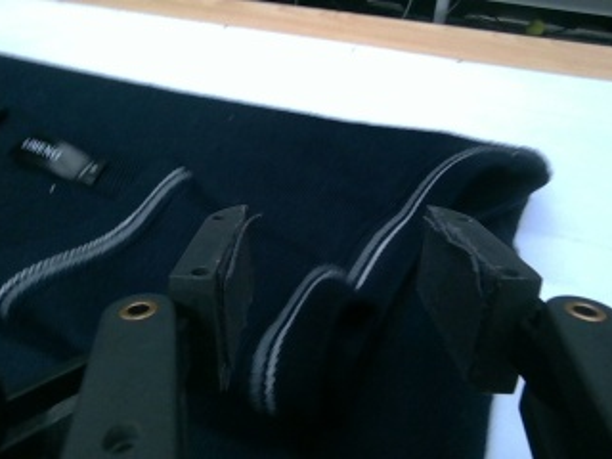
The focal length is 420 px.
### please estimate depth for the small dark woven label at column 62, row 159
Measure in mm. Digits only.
241

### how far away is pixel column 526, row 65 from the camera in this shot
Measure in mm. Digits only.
324

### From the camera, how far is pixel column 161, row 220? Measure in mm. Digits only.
208

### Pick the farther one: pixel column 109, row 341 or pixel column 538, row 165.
pixel column 538, row 165

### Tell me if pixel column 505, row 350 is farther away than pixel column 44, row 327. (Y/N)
N.

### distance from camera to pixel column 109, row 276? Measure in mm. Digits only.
190

